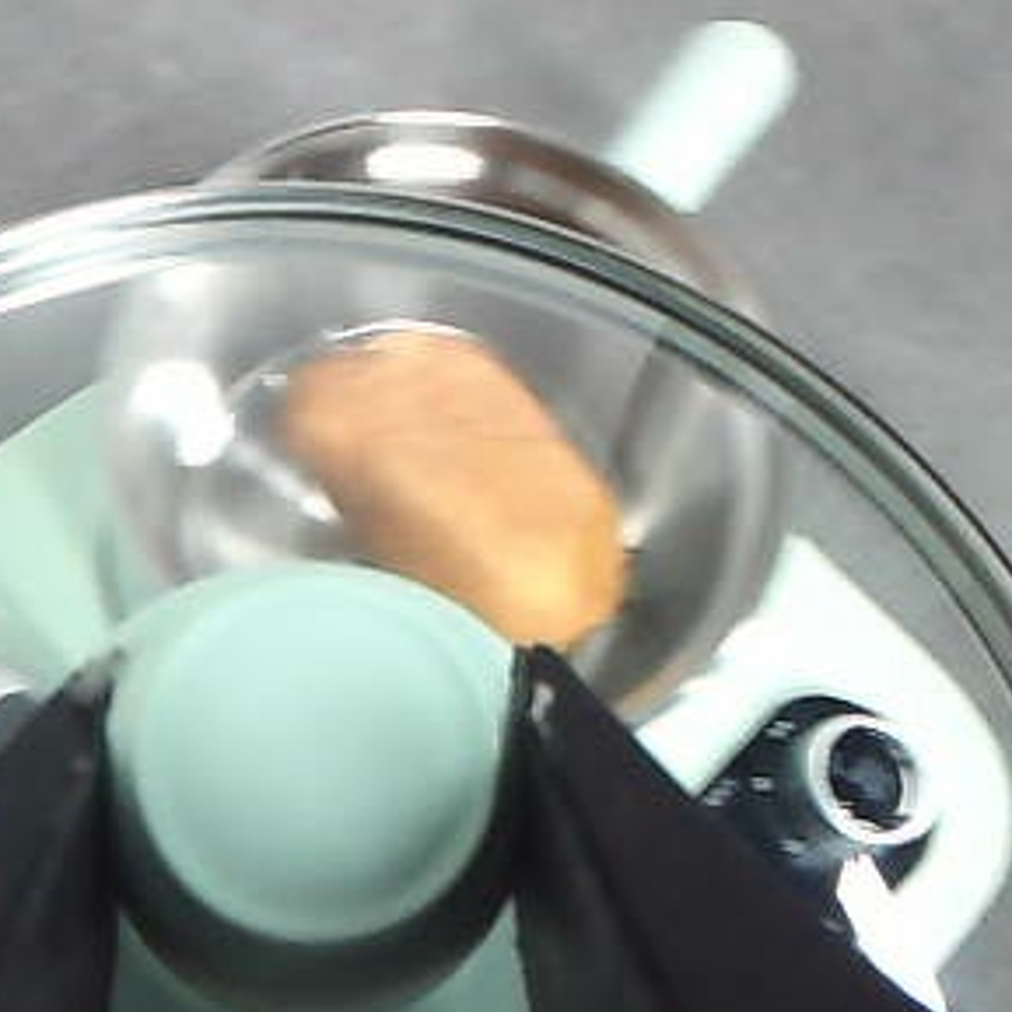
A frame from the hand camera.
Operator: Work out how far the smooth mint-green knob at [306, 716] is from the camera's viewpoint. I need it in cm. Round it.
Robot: The smooth mint-green knob at [306, 716] appears at a camera distance of 11 centimetres.
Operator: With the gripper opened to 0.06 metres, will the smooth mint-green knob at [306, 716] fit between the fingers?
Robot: Yes
